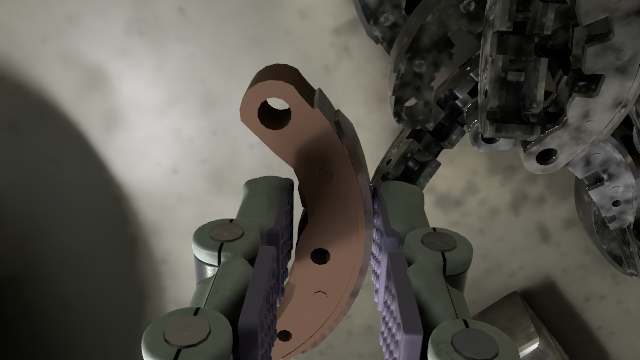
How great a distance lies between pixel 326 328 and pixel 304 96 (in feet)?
0.222

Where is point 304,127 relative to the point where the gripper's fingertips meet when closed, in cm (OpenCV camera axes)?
(-0.6, -3.0, -0.7)

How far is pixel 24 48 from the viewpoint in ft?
0.804

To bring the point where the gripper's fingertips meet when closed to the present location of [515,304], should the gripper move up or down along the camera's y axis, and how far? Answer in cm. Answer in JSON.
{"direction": "down", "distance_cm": 4.5}

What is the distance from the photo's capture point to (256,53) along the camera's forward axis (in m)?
0.243

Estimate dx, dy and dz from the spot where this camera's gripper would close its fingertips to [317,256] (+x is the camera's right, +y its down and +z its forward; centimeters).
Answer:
(-0.3, 0.3, 1.3)

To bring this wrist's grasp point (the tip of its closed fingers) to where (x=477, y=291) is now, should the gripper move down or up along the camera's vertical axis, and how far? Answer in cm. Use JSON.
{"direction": "down", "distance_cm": 4.1}

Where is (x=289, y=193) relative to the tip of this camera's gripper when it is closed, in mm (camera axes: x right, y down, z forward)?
(-11, -14, 6)

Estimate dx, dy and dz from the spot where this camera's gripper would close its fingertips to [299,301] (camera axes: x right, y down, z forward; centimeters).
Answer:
(-0.8, 1.6, 1.6)

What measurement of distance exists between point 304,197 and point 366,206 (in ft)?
0.054

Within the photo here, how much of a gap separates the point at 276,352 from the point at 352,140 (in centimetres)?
6.9

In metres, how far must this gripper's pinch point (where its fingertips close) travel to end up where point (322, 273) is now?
0.014

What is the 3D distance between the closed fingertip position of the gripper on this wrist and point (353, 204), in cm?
1.3

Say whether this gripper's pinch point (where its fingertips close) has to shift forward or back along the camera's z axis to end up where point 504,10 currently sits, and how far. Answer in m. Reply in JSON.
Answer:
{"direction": "forward", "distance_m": 0.040}

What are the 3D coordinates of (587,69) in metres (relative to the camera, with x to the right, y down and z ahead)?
(0.082, -0.034, 0.171)

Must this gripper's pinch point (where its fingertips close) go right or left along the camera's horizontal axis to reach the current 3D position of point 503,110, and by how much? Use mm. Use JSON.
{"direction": "right", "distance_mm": 60}

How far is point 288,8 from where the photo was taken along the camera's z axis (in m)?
0.235

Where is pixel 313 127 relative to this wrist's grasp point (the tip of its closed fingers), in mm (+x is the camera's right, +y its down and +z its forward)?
(-4, -30, -7)

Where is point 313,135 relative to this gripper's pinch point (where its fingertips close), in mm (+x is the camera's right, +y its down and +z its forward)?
(-4, -28, -6)

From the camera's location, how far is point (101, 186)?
0.896ft
